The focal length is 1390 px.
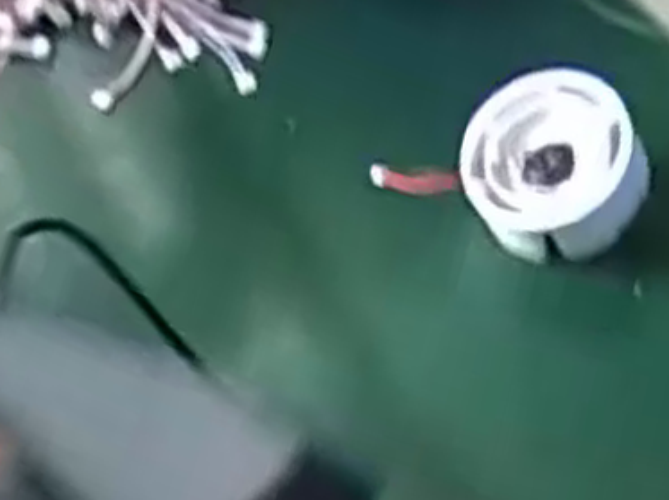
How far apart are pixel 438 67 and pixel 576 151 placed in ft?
0.364

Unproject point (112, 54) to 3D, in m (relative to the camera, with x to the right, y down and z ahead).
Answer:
(-0.089, -0.078, 0.553)

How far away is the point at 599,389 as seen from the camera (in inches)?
16.70

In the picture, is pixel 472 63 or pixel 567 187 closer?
pixel 567 187

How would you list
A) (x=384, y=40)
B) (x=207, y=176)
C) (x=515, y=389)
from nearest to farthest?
(x=515, y=389), (x=207, y=176), (x=384, y=40)

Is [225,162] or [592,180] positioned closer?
[592,180]

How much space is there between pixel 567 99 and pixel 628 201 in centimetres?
3.8

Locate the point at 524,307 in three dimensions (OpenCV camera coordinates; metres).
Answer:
(0.060, 0.018, 0.444)

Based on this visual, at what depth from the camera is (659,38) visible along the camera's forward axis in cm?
54.1

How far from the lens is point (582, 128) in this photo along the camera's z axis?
44.5 cm

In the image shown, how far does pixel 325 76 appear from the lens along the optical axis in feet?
1.795

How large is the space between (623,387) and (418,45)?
188 millimetres

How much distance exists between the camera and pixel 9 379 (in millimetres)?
216

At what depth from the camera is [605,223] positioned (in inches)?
17.13

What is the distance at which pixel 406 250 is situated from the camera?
0.456 metres

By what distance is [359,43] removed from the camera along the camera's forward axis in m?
0.560

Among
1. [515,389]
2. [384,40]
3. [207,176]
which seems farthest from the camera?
[384,40]

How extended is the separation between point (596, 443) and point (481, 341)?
4.8 centimetres

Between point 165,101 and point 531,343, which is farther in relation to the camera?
point 165,101

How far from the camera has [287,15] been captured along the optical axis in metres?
0.573

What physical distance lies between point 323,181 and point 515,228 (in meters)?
0.079

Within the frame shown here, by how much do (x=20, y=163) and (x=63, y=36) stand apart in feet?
0.237

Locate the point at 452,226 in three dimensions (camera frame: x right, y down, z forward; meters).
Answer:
(0.038, -0.008, 0.453)
